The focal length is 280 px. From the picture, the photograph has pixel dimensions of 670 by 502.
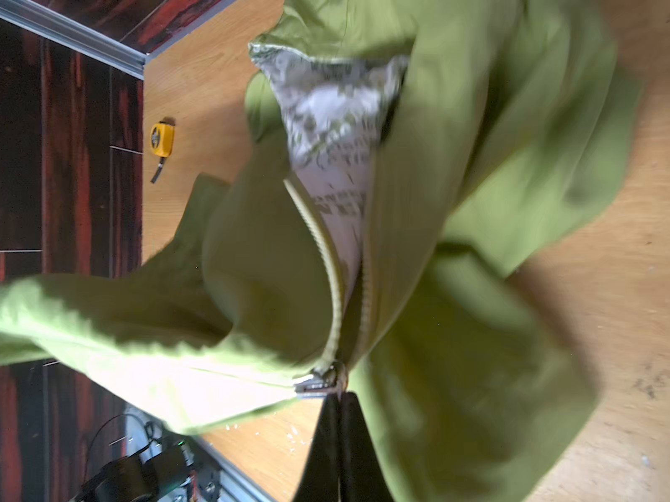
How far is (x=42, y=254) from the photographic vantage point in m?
0.587

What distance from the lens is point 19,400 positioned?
1.900 feet

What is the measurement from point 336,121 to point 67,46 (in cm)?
75.4

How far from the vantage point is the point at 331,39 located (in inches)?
9.88

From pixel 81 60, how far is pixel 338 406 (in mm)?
878

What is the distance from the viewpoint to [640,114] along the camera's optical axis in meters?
0.184

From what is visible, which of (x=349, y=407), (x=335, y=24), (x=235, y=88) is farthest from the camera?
(x=235, y=88)

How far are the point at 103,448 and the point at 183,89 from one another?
81.0 cm

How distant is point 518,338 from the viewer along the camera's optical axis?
0.696 ft

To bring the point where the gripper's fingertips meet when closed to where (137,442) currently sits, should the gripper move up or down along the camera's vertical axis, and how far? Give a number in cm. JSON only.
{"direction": "down", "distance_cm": 38.3}

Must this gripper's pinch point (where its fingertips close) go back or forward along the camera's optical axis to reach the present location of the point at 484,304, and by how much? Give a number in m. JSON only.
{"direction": "forward", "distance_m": 0.128}

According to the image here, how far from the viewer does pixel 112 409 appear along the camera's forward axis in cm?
70.9

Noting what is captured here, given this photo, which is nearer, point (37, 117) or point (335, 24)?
point (335, 24)

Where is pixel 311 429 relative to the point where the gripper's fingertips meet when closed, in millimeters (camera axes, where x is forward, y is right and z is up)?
(272, -30, -168)

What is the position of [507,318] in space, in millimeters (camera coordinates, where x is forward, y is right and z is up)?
(217, 134, -49)

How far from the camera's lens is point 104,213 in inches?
26.17

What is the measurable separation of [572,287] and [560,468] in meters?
0.133

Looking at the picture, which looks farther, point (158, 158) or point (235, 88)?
point (158, 158)

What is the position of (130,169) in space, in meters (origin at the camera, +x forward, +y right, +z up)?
(0.700, -0.507, 0.191)

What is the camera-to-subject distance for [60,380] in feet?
2.061

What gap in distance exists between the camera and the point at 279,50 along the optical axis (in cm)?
27.4

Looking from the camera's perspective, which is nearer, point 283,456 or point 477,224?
point 477,224

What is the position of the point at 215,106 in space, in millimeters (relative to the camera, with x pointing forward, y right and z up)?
(478, -204, 232)

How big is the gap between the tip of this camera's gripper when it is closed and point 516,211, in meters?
0.185

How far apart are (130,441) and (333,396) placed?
903mm

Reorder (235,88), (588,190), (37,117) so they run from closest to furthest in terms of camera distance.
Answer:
1. (588,190)
2. (235,88)
3. (37,117)

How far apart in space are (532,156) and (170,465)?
2.201ft
